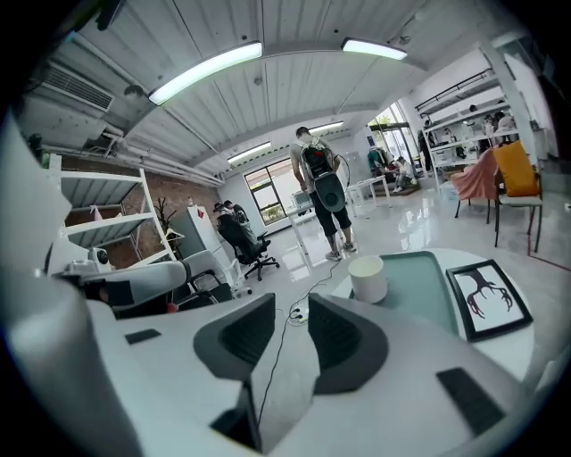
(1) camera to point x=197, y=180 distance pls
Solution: 332 centimetres.
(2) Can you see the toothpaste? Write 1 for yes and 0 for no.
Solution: 0
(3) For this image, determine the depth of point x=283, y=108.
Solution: 237 centimetres.
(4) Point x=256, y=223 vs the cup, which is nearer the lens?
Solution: The cup.
